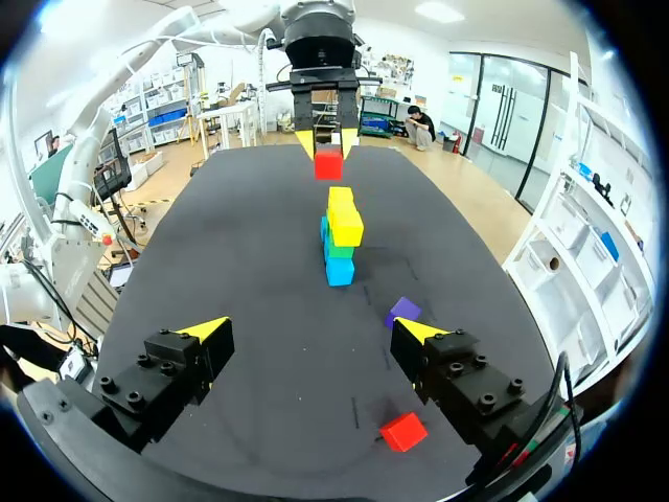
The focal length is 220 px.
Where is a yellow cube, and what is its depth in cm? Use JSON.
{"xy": [347, 222], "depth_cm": 24.7}
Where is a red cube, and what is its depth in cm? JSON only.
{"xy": [328, 161], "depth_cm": 23.9}
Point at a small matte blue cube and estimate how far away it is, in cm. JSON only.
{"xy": [340, 269], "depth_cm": 27.6}
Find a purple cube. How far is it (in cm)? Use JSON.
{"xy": [405, 309], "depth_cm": 23.2}
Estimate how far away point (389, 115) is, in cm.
370.9
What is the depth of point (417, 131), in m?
3.205
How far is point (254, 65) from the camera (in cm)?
284.3
